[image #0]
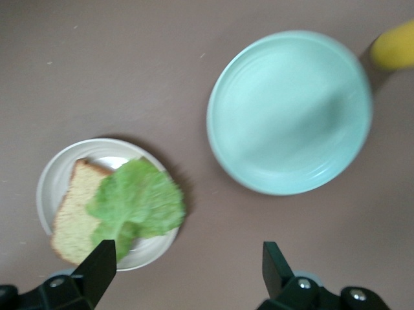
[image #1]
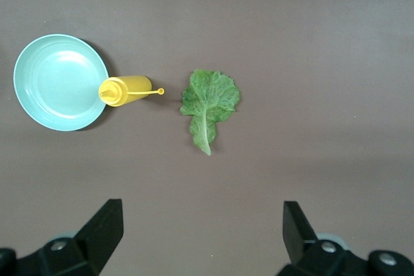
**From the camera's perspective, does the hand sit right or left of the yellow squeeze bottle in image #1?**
right

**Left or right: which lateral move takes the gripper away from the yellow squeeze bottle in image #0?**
left

